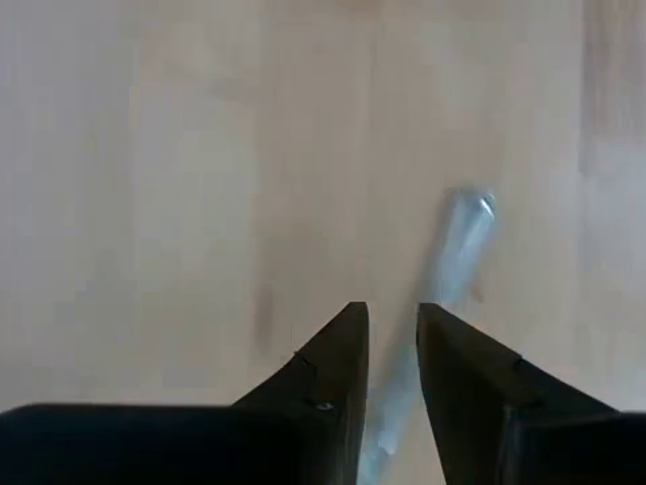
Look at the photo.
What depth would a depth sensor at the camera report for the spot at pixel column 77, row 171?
about 16 centimetres

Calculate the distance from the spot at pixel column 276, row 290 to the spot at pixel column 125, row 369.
about 6 centimetres

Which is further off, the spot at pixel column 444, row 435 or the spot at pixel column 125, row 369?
the spot at pixel column 125, row 369

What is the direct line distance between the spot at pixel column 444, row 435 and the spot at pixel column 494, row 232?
about 12 centimetres

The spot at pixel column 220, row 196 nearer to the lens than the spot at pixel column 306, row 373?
no

